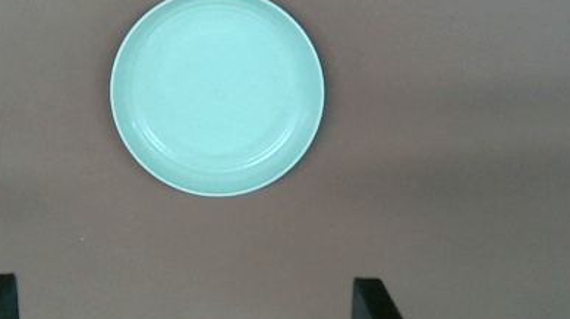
Operator question: how far should I jog the arm left/right and up/down to center on the blue plate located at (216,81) (cm)? -> Right by 0.3 centimeters and up by 1.8 centimeters
How far does the arm still need to advance before the fingertips are even with the blue plate (cm)? -> Around 38.4 centimeters
